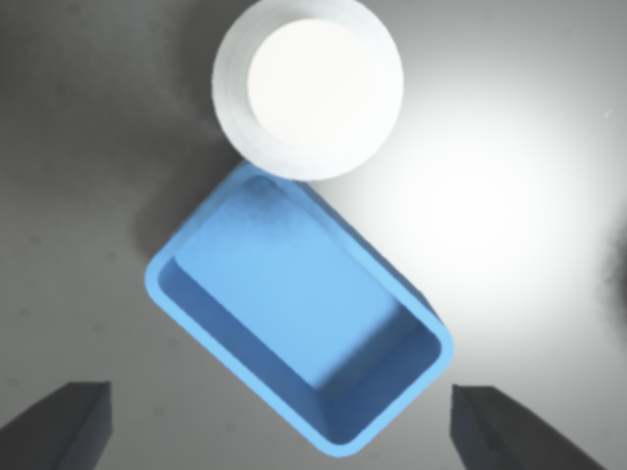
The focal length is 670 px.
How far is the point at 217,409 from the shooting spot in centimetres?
29.4

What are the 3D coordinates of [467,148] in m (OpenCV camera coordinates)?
(0.062, -0.035, 0.274)

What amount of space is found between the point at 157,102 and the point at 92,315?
94 mm

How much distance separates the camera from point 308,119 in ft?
0.514

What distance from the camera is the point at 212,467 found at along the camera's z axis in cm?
30.0

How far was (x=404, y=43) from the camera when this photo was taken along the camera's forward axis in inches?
10.40

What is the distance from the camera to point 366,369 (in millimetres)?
290

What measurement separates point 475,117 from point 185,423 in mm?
178

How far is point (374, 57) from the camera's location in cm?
17.5

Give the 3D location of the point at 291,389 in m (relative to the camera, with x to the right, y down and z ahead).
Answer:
(-0.009, 0.060, 0.267)

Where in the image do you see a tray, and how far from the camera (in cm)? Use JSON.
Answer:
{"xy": [300, 307], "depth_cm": 28.3}

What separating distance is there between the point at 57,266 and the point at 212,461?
0.356 feet

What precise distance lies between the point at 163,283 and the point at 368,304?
0.285 feet

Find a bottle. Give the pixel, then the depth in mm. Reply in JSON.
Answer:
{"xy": [308, 83], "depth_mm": 155}

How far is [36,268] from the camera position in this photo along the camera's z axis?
277 millimetres

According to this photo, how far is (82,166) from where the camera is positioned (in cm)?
26.9
